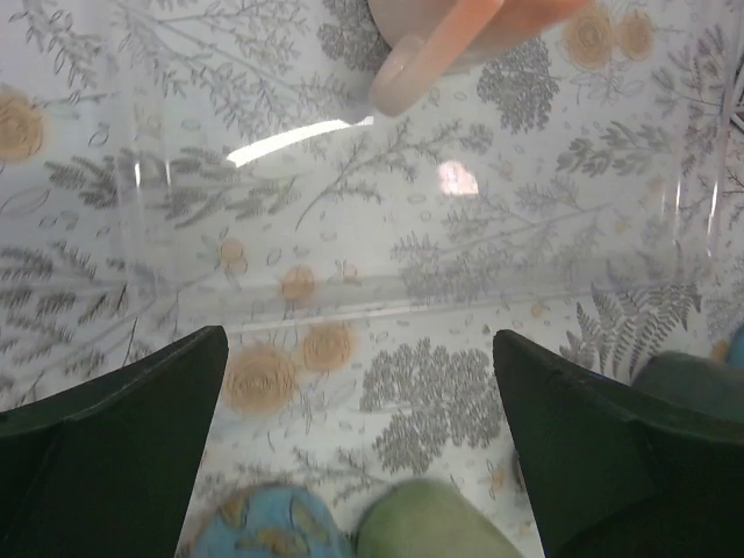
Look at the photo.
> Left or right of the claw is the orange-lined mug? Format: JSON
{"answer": "right"}
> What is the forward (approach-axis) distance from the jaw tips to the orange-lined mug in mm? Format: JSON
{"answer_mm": 110}
